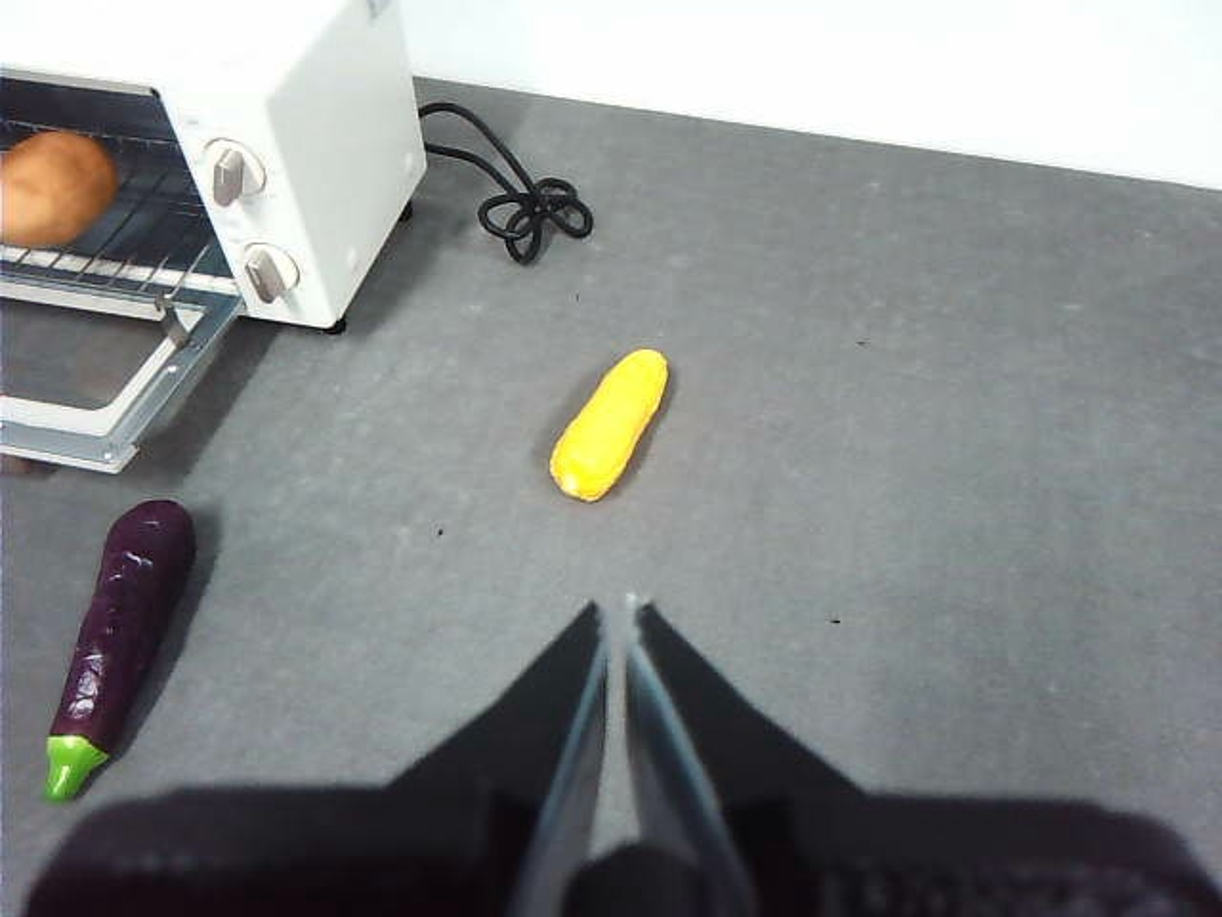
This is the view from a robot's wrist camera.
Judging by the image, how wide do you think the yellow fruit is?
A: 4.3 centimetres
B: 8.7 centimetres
A
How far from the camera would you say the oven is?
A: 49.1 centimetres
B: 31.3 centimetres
A
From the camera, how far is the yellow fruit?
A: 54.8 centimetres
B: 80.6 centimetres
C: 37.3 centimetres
A
